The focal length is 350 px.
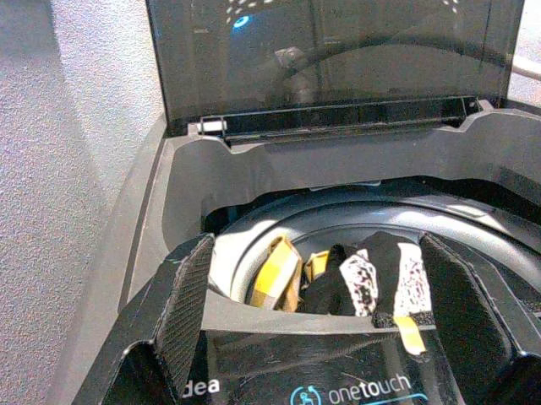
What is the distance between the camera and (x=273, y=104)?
40.8 centimetres

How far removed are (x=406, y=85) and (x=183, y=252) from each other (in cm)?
41.3

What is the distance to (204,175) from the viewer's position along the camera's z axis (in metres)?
0.377

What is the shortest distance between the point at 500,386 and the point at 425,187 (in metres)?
0.455

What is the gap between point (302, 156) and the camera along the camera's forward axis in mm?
426

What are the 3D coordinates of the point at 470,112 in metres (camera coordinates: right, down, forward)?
(0.251, -0.114, 0.436)

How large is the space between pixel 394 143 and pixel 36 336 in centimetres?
46.0

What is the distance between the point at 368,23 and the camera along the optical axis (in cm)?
38.4

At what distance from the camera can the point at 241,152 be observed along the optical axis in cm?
39.2

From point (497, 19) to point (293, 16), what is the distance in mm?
244

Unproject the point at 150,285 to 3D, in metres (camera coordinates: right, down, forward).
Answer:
(-0.029, 0.020, 0.080)

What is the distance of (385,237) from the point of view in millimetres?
438

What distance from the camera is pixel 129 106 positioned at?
528mm

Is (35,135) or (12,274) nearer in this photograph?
(12,274)

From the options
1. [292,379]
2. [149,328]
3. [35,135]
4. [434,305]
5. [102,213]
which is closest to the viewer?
[149,328]

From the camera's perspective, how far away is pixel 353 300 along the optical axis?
33.7 cm

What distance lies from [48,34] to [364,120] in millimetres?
403

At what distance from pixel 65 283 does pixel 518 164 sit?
0.565m

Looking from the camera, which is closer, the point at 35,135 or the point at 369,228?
the point at 35,135

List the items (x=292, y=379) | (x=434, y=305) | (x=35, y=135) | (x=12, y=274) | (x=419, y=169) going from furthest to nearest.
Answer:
1. (x=419, y=169)
2. (x=35, y=135)
3. (x=12, y=274)
4. (x=292, y=379)
5. (x=434, y=305)

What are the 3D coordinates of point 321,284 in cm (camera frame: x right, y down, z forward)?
(5.5, 9.6, 39.7)

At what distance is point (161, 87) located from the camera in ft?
1.214
